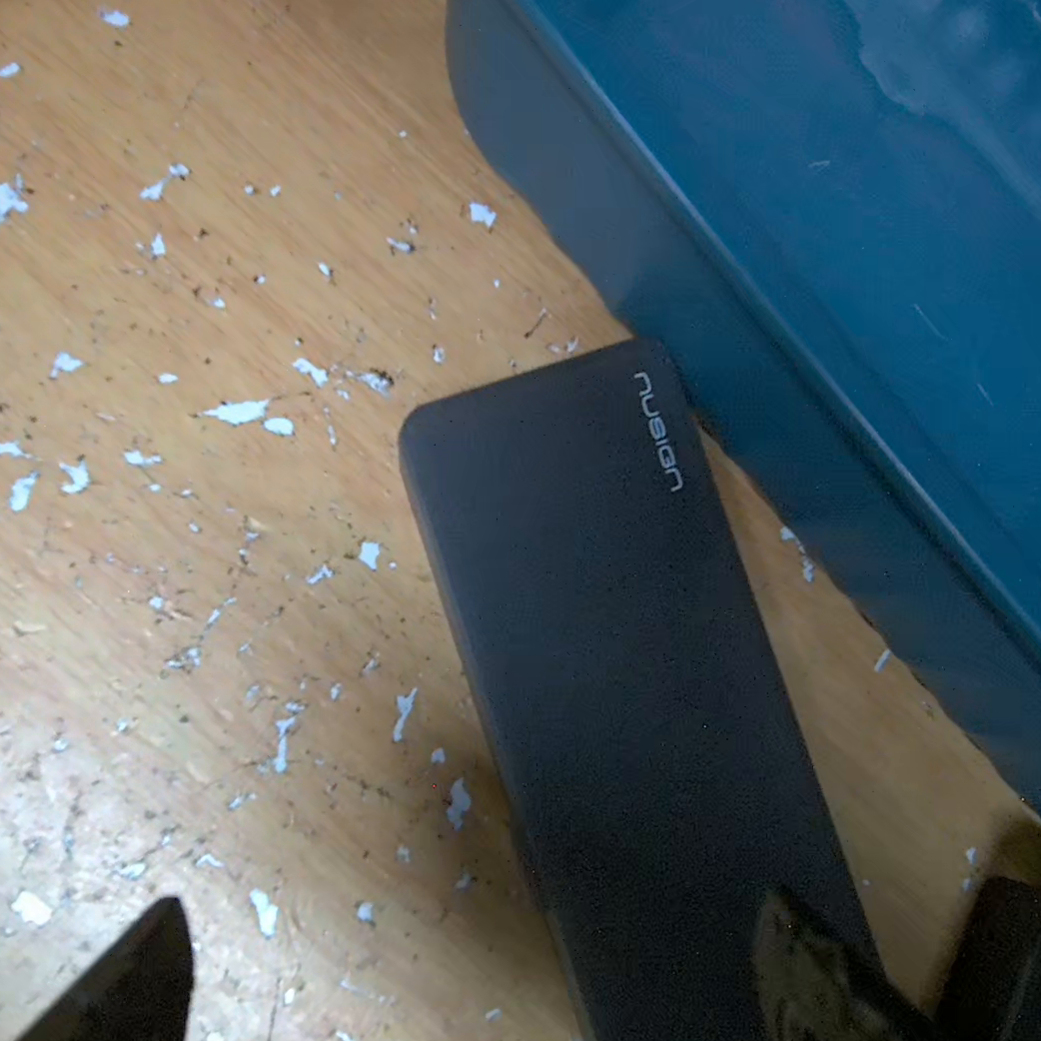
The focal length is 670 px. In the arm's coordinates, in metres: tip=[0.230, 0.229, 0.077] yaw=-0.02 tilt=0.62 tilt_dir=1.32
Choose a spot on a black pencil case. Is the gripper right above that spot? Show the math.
Black pencil case: at (606, 677)
Spot straight below the gripper: (428, 814)
Error right in the picture ~ 0.038 m
Error up in the picture ~ 0.032 m
Picture right, in the arm's axes = (cos(yaw), sin(yaw)) = (cos(-0.02), sin(-0.02)) = (1.000, -0.020)
Picture up, in the arm's axes = (-sin(yaw), cos(yaw)) = (0.020, 1.000)
Move = error right * picture right + error up * picture up = 0.038 * (1.000, -0.020) + 0.032 * (0.020, 1.000) = (0.039, 0.031) m
New position = tip + move = (0.230, 0.229) + (0.039, 0.031) = (0.269, 0.260) m
Distance to move = sqrt(0.039**2 + 0.031**2) = 0.050 m
Lined up (within 0.02 m)? 0.050 >= 0.02, so no
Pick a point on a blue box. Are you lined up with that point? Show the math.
Blue box: at (606, 244)
Spot straight below the gripper: (428, 814)
Error right in the picture ~ 0.038 m
Error up in the picture ~ 0.128 m
Picture right, in the arm's axes = (cos(yaw), sin(yaw)) = (cos(-0.02), sin(-0.02)) = (1.000, -0.020)
Picture up, in the arm's axes = (-sin(yaw), cos(yaw)) = (0.020, 1.000)
Move = error right * picture right + error up * picture up = 0.038 * (1.000, -0.020) + 0.128 * (0.020, 1.000) = (0.041, 0.127) m
New position = tip + move = (0.230, 0.229) + (0.041, 0.127) = (0.271, 0.356) m
Distance to move = sqrt(0.041**2 + 0.127**2) = 0.133 m
Lined up (within 0.02 m)? 0.133 >= 0.02, so no
